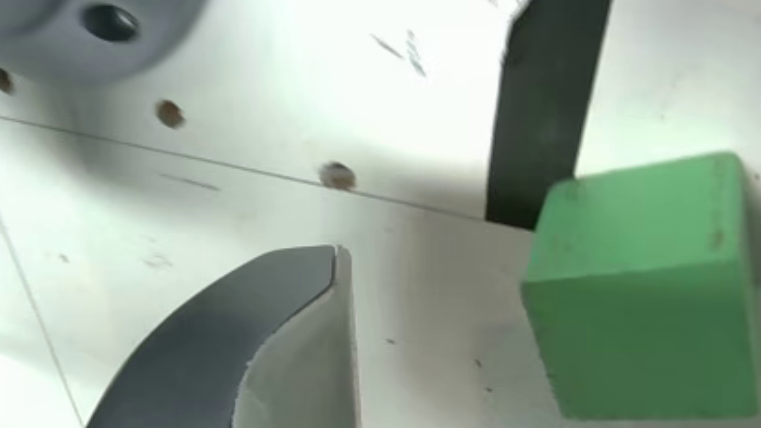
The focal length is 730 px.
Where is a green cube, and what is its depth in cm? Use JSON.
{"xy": [639, 276], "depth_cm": 13.3}
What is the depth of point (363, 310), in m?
0.222
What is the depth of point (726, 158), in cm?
15.0
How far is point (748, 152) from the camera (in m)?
0.150
